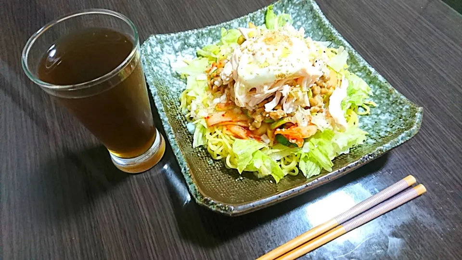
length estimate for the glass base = 1.8 inches
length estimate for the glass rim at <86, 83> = 3.5 inches
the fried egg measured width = 3.0 inches
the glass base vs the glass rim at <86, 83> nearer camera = the glass rim
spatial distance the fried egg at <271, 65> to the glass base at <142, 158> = 5.6 inches
